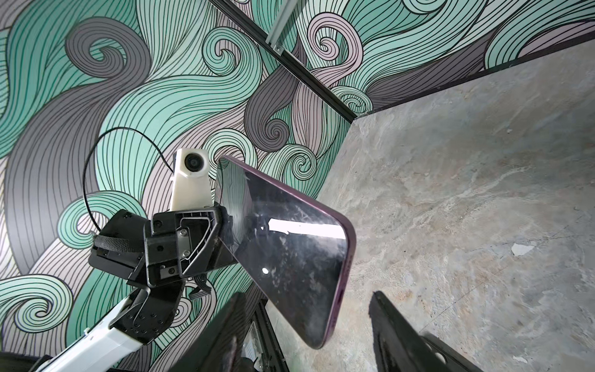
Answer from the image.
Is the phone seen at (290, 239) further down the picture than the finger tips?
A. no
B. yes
A
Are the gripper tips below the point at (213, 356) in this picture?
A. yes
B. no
B
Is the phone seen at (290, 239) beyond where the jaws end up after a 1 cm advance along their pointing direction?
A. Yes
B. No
A
